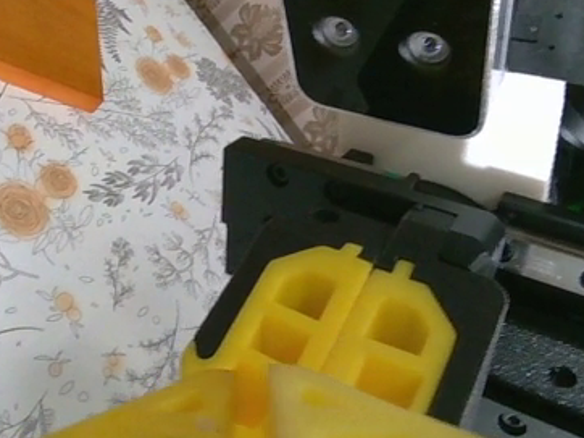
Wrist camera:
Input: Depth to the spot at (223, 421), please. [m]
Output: The camera is 0.082 metres from the spot at (223, 421).
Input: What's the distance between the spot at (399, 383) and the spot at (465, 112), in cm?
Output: My estimate is 5.3 centimetres.
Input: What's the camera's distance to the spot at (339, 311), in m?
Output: Maybe 0.123 metres.
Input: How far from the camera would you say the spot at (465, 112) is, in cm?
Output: 12.5 centimetres.
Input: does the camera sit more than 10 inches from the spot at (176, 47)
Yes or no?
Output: yes
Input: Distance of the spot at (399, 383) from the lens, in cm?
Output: Depth: 11.6 centimetres.
